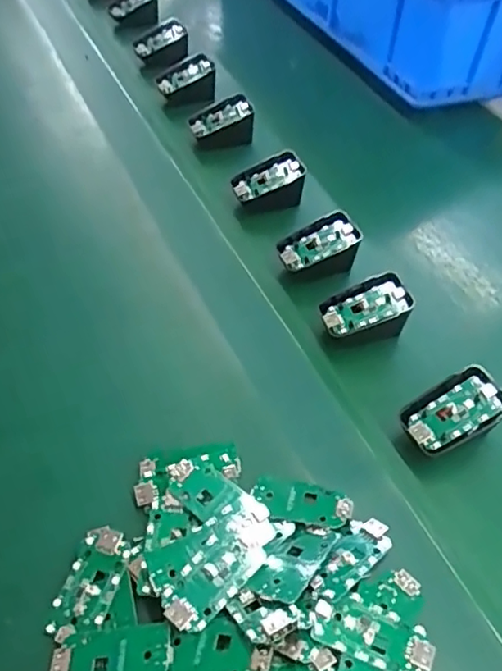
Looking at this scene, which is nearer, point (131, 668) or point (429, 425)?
point (131, 668)

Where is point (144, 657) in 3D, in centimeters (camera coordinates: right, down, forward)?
(-5.6, 16.9, 30.0)

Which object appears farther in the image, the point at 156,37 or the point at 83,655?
the point at 156,37

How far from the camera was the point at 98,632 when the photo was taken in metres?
0.316

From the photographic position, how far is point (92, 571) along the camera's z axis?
0.338 meters

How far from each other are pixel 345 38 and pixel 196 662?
81.8cm

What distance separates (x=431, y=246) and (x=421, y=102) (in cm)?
25.2

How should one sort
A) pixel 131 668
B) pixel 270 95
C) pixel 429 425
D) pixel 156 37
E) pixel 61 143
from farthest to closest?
1. pixel 270 95
2. pixel 156 37
3. pixel 61 143
4. pixel 429 425
5. pixel 131 668

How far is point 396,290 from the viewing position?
467 millimetres

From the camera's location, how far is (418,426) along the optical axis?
1.307ft

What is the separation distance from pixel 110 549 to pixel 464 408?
24.9cm

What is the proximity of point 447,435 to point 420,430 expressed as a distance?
0.018 metres

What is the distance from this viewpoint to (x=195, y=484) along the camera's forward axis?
0.363 metres

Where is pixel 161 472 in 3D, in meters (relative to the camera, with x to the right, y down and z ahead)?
(-0.058, 0.089, 0.379)

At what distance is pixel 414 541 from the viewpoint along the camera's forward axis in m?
0.399

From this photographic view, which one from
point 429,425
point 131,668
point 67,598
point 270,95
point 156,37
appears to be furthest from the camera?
point 270,95

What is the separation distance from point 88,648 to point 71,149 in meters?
0.512

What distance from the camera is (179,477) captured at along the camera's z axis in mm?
362

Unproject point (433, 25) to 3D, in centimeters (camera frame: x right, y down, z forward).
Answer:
(20.5, -34.4, 68.8)

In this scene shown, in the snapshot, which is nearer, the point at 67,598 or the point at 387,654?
the point at 387,654

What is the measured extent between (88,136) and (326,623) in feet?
1.814

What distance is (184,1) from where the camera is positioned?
1.631m

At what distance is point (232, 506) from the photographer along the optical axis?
0.354 meters
